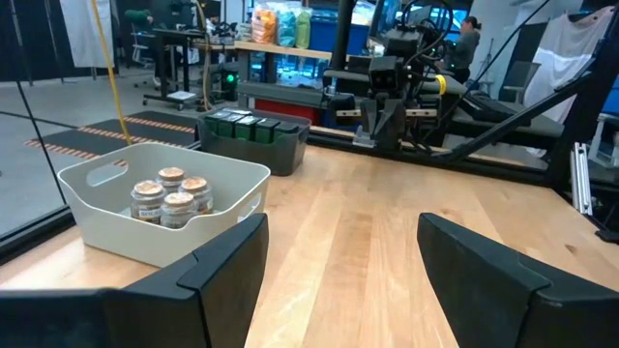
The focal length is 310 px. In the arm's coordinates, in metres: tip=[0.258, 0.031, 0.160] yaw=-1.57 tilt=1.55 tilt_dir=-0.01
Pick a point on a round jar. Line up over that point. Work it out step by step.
Round jar: at (170, 178)
Where the gripper would land: below the image
Gap right in the image ≈ -0.172 m
Gap up in the image ≈ 0.259 m
Image right, in the arm's axes = (cos(yaw), sin(yaw)) = (cos(-1.57), sin(-1.57)) = (0.001, -1.000)
Image up, in the arm's axes = (-sin(yaw), cos(yaw)) = (1.000, 0.001)
Move = gap right * image right + gap up * image up = -0.172 * (0.001, -1.000) + 0.259 * (1.000, 0.001) = (0.259, 0.172) m
Target = tip + move = (0.258, 0.031) + (0.259, 0.172) = (0.517, 0.203) m
Length of the move = sqrt(0.259^2 + 0.172^2) = 0.311 m
Already lined up (within 0.02 m)? 0.311 >= 0.02, so no
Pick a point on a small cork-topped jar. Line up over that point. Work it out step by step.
Small cork-topped jar: at (179, 209)
Where the gripper would land: below the image
Gap right in the image ≈ -0.139 m
Gap up in the image ≈ 0.201 m
Image right, in the arm's axes = (cos(yaw), sin(yaw)) = (cos(-1.57), sin(-1.57)) = (0.001, -1.000)
Image up, in the arm's axes = (-sin(yaw), cos(yaw)) = (1.000, 0.001)
Move = gap right * image right + gap up * image up = -0.139 * (0.001, -1.000) + 0.201 * (1.000, 0.001) = (0.201, 0.139) m
Target = tip + move = (0.258, 0.031) + (0.201, 0.139) = (0.459, 0.170) m
Length of the move = sqrt(0.201^2 + 0.139^2) = 0.244 m
Already lined up (within 0.02 m)? 0.244 >= 0.02, so no
